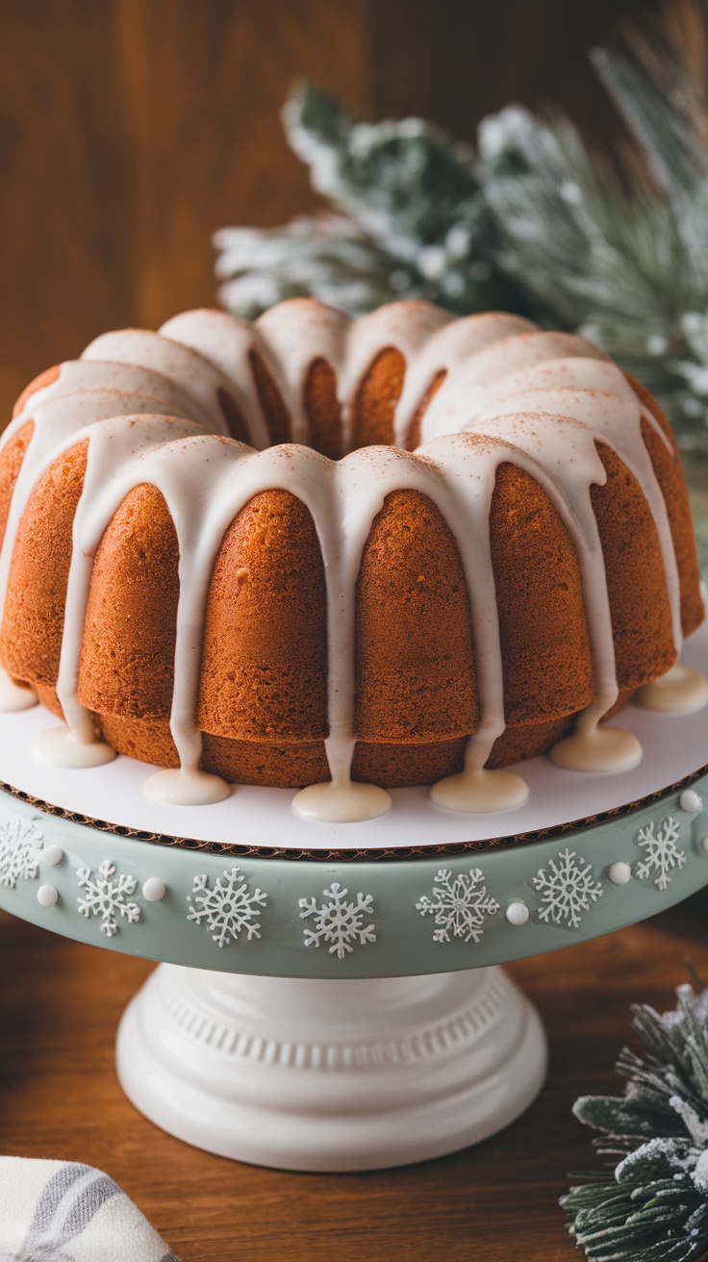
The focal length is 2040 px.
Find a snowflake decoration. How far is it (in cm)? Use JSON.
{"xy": [458, 905], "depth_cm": 65.0}
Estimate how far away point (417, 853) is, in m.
0.653
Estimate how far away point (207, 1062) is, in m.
0.754
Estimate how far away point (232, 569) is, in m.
0.661
